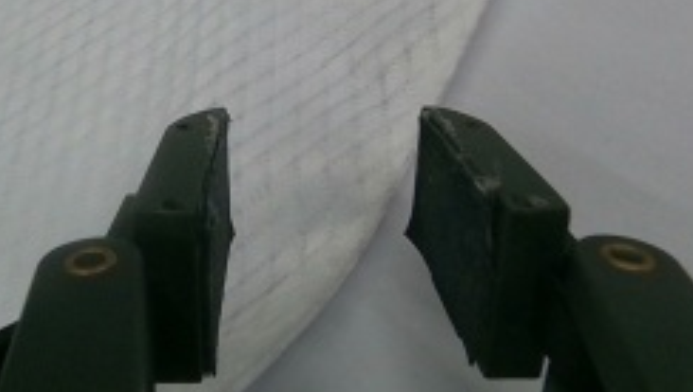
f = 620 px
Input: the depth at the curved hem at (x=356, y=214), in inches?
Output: 5
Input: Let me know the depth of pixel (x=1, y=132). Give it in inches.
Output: 6
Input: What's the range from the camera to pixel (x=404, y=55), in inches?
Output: 6
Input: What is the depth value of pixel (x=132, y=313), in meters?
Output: 0.06
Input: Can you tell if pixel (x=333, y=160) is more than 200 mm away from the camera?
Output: No
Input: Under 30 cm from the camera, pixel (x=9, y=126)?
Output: Yes
